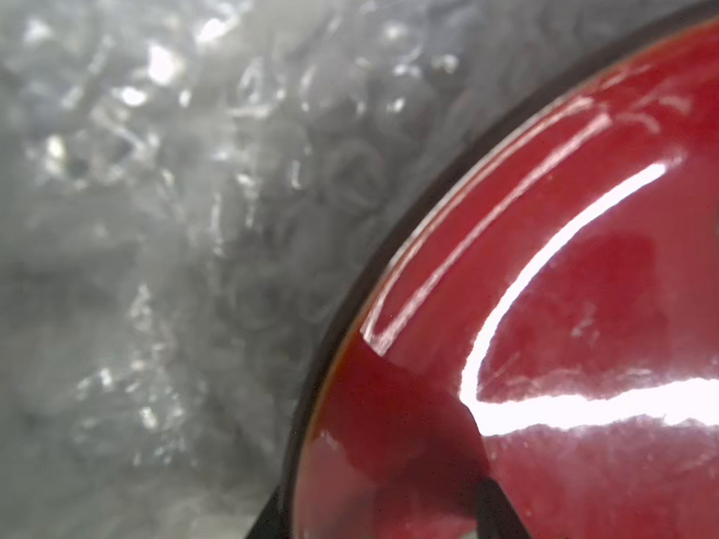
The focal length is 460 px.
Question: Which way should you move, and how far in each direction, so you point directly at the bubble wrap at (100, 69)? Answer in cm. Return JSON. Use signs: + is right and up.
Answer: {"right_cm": -3.2, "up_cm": 8.1}

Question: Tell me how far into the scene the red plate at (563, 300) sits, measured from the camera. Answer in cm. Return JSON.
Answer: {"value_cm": 8.8}

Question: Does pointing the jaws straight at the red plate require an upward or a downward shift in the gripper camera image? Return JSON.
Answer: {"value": "up"}

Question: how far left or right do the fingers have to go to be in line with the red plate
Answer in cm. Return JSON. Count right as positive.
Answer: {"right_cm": 3.5}

